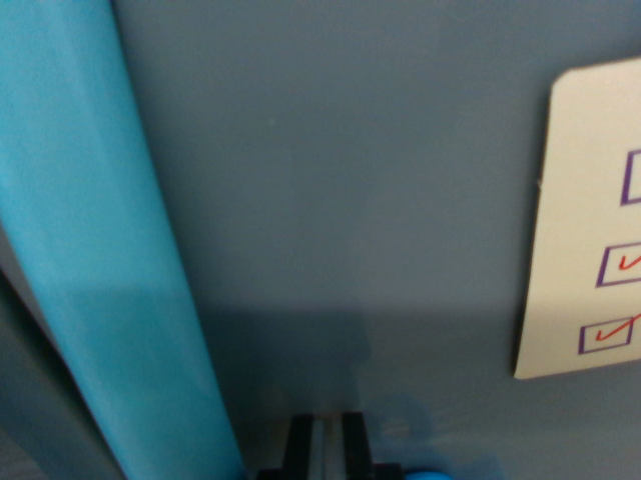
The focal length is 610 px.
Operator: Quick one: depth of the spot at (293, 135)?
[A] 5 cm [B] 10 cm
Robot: [B]
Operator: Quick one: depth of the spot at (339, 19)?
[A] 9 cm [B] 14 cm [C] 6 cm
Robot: [A]
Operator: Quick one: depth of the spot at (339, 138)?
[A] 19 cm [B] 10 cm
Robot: [B]
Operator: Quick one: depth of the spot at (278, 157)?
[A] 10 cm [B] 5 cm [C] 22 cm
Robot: [A]
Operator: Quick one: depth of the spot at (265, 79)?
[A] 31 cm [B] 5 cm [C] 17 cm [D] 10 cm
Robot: [D]
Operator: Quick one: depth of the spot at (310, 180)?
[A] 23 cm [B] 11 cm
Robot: [B]
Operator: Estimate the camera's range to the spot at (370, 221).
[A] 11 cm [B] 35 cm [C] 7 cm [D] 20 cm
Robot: [A]
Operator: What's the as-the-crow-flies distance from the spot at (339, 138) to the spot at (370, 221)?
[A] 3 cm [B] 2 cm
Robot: [B]
